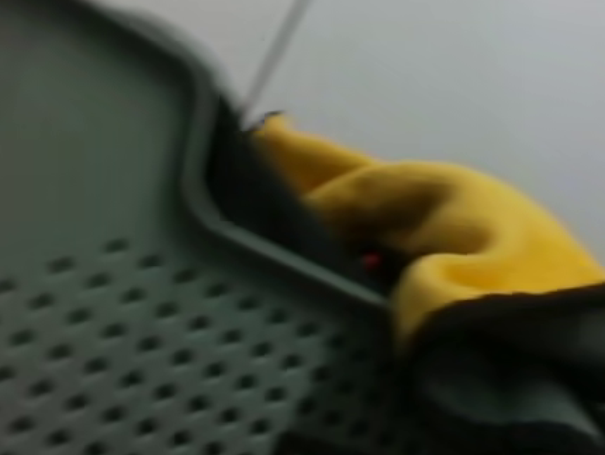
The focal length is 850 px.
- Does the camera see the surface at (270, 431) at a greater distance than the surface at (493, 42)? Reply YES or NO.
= NO.
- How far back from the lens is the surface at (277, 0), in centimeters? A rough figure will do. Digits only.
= 47
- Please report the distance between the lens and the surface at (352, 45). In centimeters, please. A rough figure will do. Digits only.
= 48
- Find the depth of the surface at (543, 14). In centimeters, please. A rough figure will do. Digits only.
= 52
